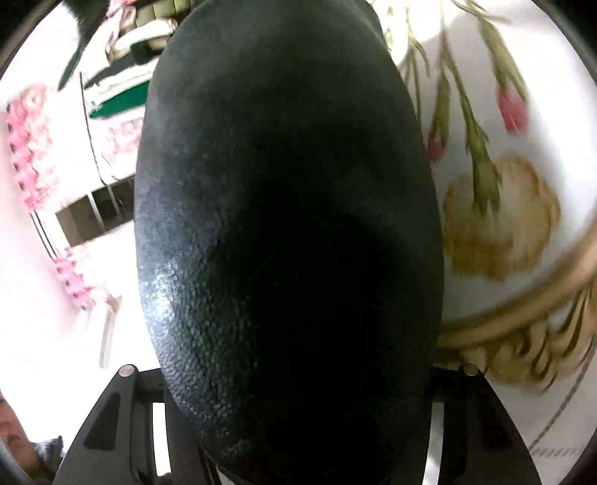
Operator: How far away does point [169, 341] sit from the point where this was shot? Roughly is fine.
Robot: 6 cm.
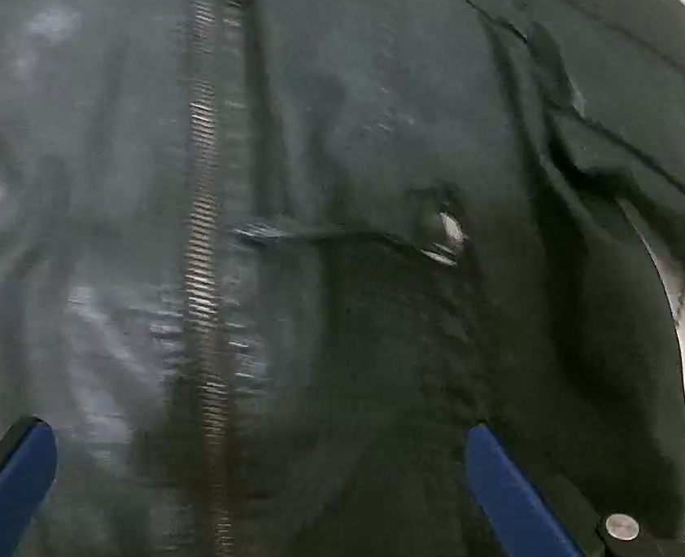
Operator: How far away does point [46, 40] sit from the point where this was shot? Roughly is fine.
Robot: 18 cm.
